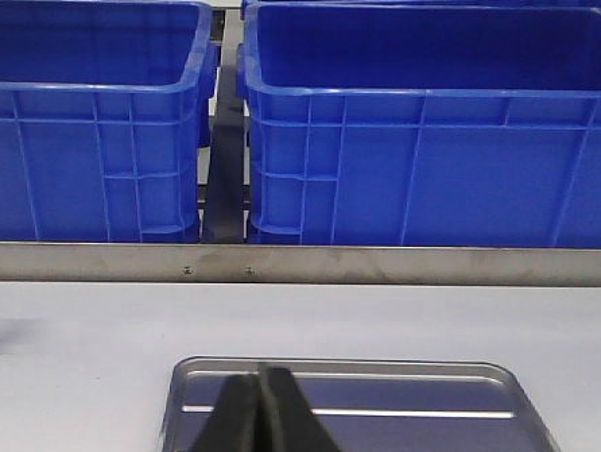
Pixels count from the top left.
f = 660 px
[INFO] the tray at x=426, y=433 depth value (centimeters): 41.9
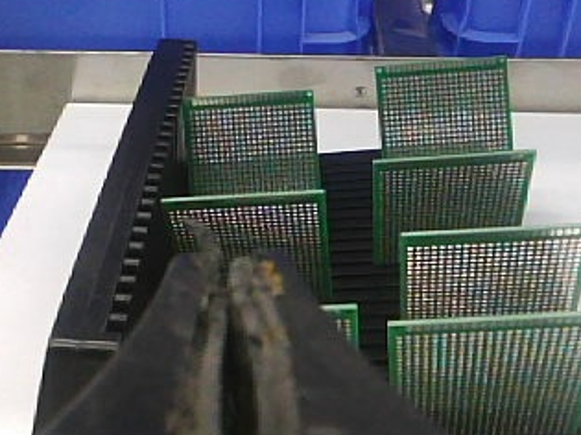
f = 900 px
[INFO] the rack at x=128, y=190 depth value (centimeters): 32.8
